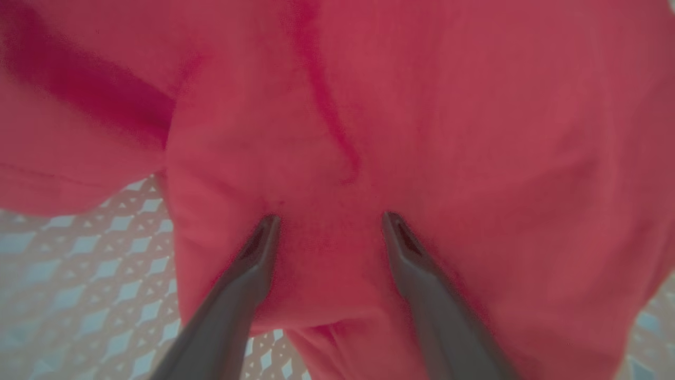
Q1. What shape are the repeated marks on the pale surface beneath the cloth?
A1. They are roughly diamond-shaped.

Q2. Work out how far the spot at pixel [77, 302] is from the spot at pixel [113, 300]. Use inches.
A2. 0.5 inches

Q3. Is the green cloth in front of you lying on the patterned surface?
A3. The cloth is red, not green.

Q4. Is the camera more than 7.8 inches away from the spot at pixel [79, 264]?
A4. no

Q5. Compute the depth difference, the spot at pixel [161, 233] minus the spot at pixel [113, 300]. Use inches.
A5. 1.2 inches

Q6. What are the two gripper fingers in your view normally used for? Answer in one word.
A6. Grasping

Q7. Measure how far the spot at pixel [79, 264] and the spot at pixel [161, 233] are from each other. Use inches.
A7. 1.6 inches

